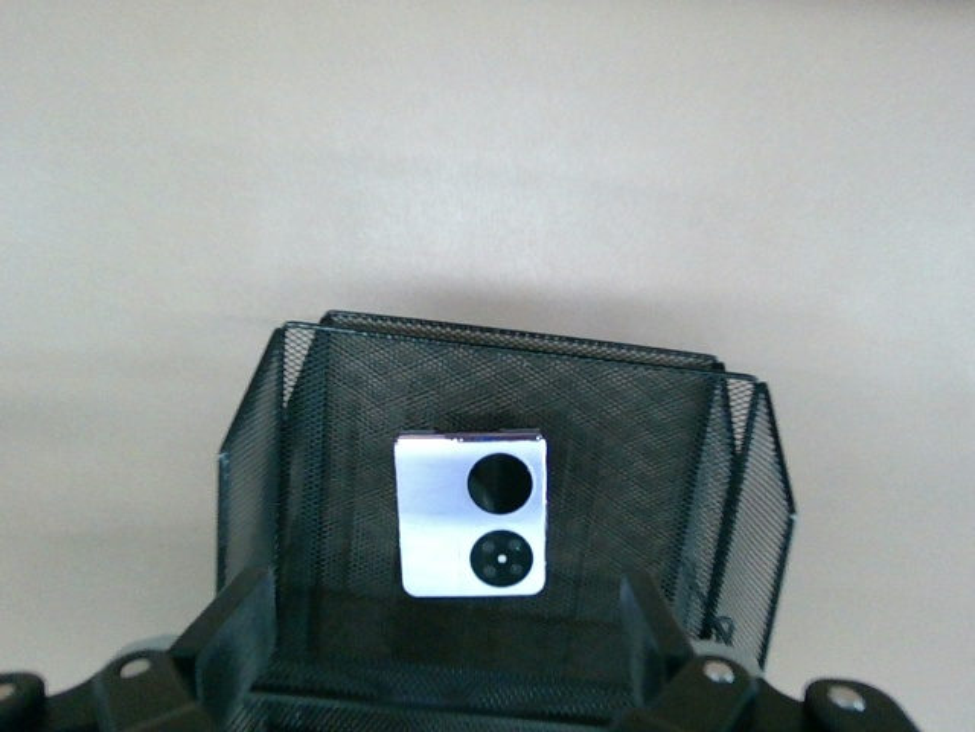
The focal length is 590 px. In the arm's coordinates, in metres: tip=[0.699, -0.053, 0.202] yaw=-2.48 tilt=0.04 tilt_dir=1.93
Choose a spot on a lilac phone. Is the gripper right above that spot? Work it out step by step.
Lilac phone: at (469, 514)
Going straight down, the gripper lands at: (469, 451)
Error right in the picture ≈ 0.000 m
Error up in the picture ≈ -0.033 m
Picture right, in the arm's axes = (cos(yaw), sin(yaw)) = (cos(-2.48), sin(-2.48)) = (-0.789, -0.614)
Picture up, in the arm's axes = (-sin(yaw), cos(yaw)) = (0.614, -0.789)
Move = error right × picture right + error up × picture up = 0.000 × (-0.789, -0.614) + (-0.033) × (0.614, -0.789) = (-0.020, 0.026) m
New position = tip + move = (0.699, -0.053) + (-0.020, 0.026) = (0.679, -0.027) m
Distance to move = √((-0.020)² + 0.026²) = 0.033 m
Lined up (within 0.02 m)? 0.033 ≥ 0.02, so no
